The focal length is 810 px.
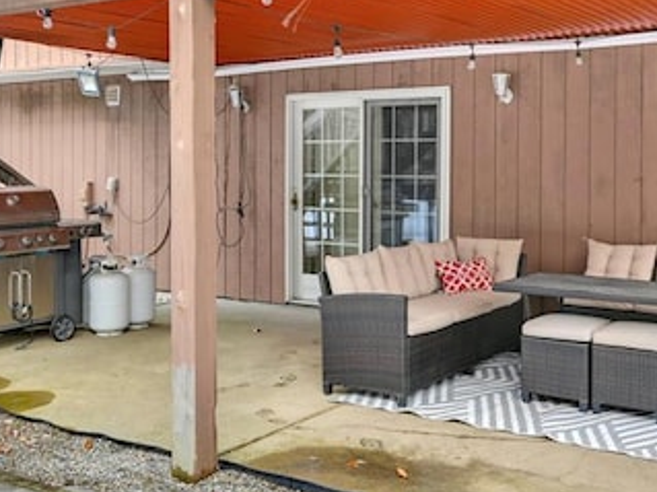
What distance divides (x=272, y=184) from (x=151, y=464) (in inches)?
174

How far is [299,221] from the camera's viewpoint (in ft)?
26.4

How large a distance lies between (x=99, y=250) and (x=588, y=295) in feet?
21.2

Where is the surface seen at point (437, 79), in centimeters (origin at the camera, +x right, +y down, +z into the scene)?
(95, -145, 692)

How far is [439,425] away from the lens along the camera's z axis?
14.6 ft

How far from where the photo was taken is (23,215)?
6535 millimetres

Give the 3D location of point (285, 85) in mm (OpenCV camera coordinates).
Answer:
(-410, -1568, 7940)

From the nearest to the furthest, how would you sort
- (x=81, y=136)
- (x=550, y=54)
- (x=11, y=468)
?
1. (x=11, y=468)
2. (x=550, y=54)
3. (x=81, y=136)

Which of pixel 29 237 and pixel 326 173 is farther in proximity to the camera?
pixel 326 173

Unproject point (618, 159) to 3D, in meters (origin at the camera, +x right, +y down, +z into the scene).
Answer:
(2.22, -0.66, 6.00)

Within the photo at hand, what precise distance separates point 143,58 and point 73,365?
3143 millimetres

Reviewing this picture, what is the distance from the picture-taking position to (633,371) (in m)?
4.34

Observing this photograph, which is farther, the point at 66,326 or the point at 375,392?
the point at 66,326

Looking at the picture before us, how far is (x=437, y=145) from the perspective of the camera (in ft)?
23.0

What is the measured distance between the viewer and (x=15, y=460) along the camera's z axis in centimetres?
416

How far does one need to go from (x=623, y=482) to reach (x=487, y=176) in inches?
140

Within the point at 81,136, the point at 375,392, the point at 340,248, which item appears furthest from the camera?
the point at 81,136

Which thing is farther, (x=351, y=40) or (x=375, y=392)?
(x=351, y=40)

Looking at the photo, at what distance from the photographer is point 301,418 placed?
4639 millimetres

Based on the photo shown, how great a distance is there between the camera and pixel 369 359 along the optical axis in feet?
16.0

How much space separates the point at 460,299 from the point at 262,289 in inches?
126

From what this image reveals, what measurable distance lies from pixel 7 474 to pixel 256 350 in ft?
8.31

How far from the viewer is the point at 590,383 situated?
4.50 m
